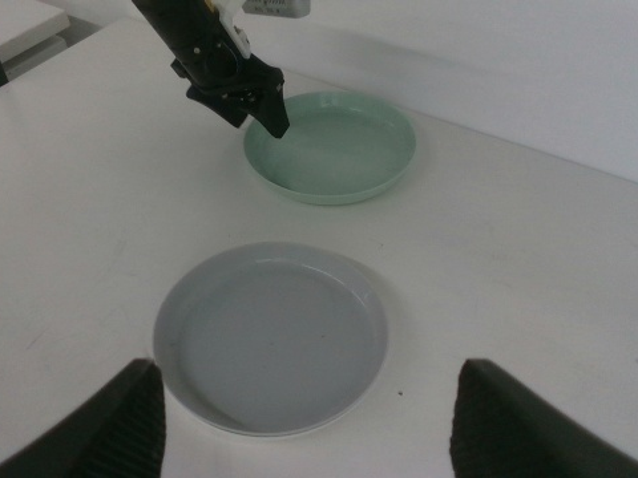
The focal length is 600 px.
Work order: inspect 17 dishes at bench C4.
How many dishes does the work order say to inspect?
17 dishes
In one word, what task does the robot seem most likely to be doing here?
Stacking
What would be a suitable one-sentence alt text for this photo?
A black robot arm reaches to a round green dish on a white table, with a round grey dish in front of it.
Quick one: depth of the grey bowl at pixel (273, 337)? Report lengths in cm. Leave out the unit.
48.6
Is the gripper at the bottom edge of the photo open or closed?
The gripper is open, with its two dark fingers spread wide apart.
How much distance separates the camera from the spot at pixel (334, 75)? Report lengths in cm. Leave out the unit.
76.4
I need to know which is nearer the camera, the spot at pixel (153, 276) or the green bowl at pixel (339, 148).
spot at pixel (153, 276)
